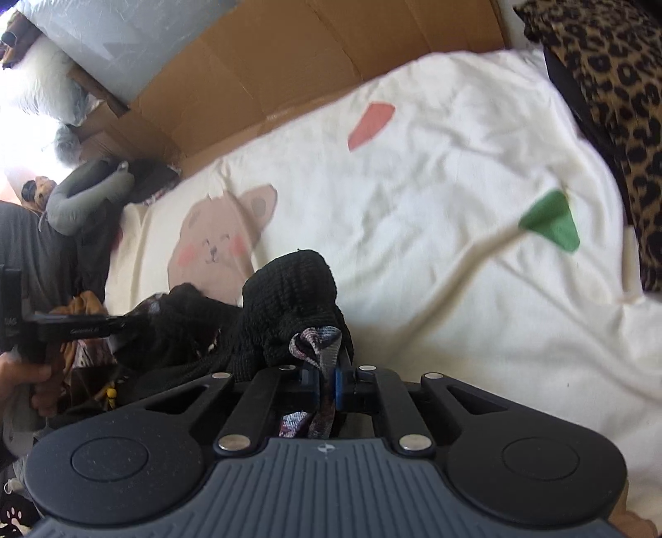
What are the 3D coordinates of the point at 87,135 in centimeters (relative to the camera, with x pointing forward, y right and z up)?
(57.6, -66.1, 41.1)

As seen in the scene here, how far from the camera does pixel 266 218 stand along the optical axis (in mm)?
340

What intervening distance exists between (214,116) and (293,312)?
587 mm

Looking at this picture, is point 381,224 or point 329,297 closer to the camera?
point 329,297

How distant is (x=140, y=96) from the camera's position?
499mm

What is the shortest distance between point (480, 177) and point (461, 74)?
0.153 metres

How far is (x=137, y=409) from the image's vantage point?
6.1 centimetres

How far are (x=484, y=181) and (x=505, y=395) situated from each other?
0.154 meters

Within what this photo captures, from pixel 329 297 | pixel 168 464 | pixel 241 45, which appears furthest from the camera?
pixel 241 45

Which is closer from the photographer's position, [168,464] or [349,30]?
[168,464]

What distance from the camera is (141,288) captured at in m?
0.445

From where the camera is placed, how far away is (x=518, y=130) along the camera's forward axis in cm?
20.3

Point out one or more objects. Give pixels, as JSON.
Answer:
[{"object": "leopard-print cloth", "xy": [612, 103]}]

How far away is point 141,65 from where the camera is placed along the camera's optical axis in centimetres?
43.2

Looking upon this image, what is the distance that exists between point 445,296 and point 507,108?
0.196m

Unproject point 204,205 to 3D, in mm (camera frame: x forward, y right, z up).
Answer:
(436, -189, 121)

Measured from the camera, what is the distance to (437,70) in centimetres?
27.4

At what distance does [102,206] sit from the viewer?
0.529m
